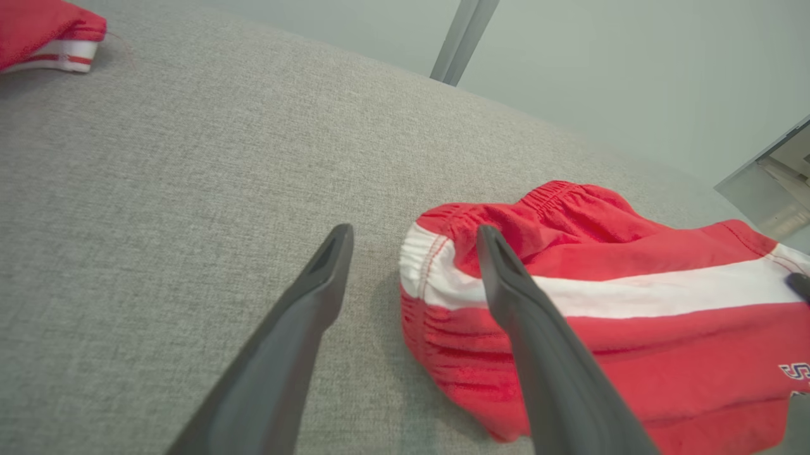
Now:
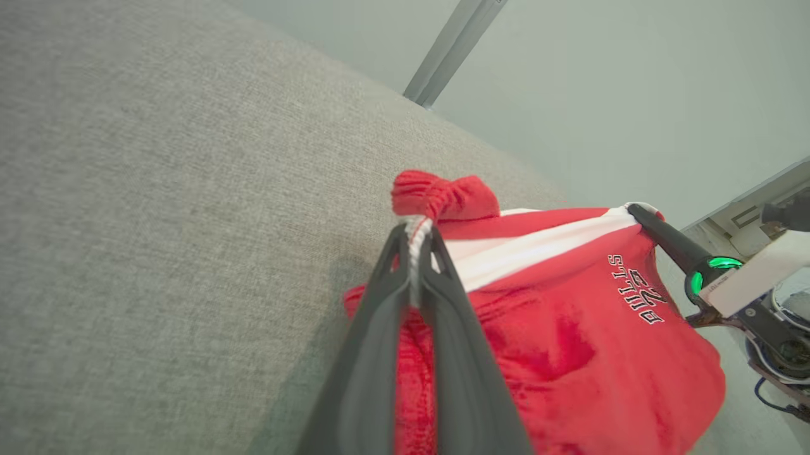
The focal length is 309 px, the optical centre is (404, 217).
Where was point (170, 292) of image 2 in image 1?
[309, 210]
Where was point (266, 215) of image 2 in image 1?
[352, 166]
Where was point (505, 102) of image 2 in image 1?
[527, 69]
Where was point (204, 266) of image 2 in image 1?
[323, 196]
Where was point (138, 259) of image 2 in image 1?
[286, 193]
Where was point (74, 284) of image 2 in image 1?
[256, 206]
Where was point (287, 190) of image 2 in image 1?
[361, 150]
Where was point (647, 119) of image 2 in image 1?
[677, 60]
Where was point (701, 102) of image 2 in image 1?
[732, 33]
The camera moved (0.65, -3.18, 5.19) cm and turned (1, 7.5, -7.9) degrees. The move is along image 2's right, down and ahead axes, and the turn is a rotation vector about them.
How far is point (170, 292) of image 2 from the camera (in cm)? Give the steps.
Same point in image 1: (309, 210)
Lens distortion: small
With the camera's turn undone = (309, 210) rotated by (-1, -7.5, 7.9) degrees = (264, 199)
Disparity in x = 264 - 170 = 94 px
Pixels from centre = 264 - 404 = -140 px
Depth = (focal length * move right - pixels from centre * move ahead) / disparity = (309 * 0.65 - (-140) * 5.19) / 94 = (200.85 - (-726.6)) / 94 = 927.45 / 94 = 9.9 cm
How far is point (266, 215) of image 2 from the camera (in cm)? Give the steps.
Same point in image 1: (352, 166)
Lens distortion: small
With the camera's turn undone = (352, 166) rotated by (-1, -7.5, 7.9) degrees = (317, 160)
Disparity in y = 160 - 215 = -55 px
Pixels from centre = 160 - 217 = -57 px
Depth = (focal length * move down - pixels from centre * move ahead) / disparity = (309 * (-3.18) - (-57) * 5.19) / (-55) = (-982.62 - (-295.83)) / (-55) = -686.79 / (-55) = 12.5 cm
